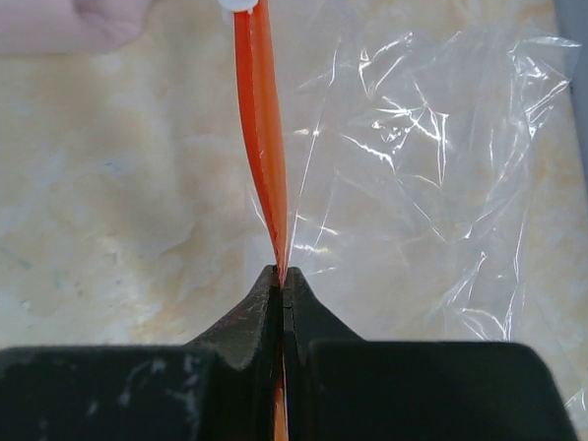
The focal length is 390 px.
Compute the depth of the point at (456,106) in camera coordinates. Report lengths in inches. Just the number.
10.0
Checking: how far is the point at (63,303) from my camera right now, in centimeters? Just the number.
19.8
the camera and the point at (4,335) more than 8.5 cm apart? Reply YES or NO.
YES
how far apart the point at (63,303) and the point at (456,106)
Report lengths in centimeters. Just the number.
26.2
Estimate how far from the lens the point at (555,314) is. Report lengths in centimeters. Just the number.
29.9
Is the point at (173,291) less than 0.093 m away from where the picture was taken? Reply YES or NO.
NO
